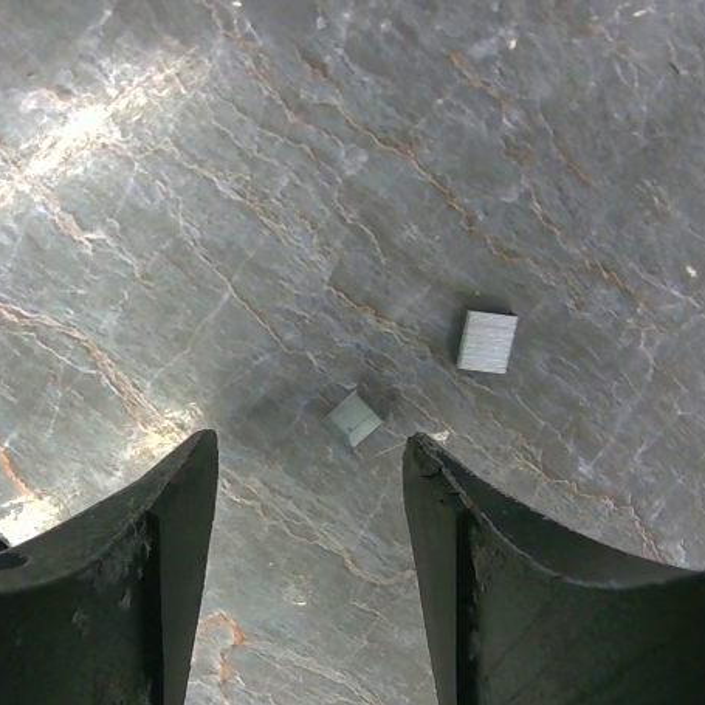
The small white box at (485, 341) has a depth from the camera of 0.15 metres.
